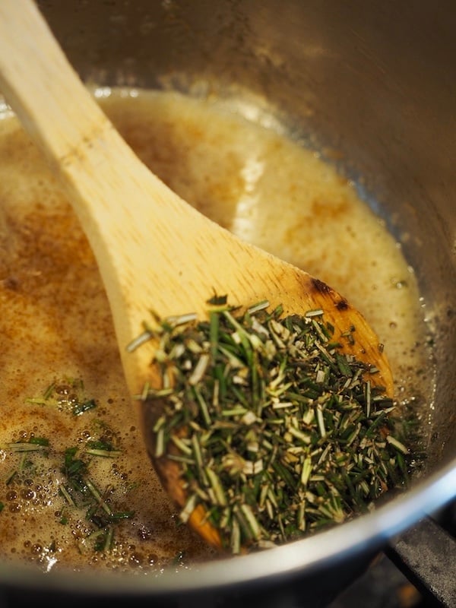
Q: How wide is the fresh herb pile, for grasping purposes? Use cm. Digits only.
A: 5.8
